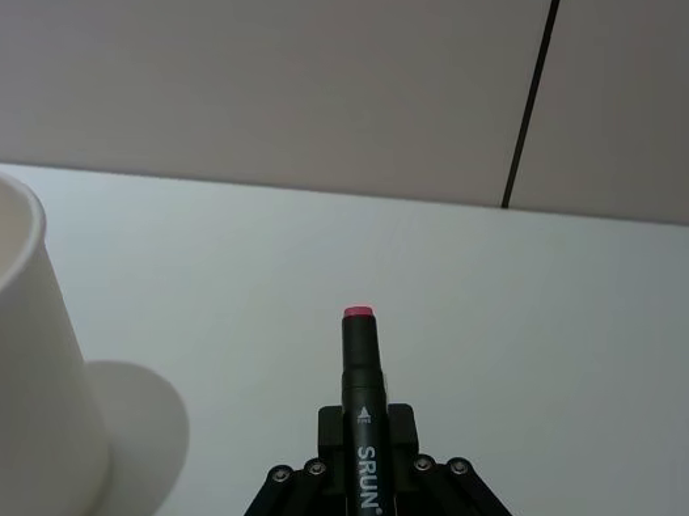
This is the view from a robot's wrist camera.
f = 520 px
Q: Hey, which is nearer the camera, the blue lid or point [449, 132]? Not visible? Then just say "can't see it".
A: can't see it
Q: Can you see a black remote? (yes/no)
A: No
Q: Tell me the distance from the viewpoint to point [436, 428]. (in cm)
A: Approx. 22.9 centimeters
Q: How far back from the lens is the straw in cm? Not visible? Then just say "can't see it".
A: can't see it
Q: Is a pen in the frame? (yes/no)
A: Yes
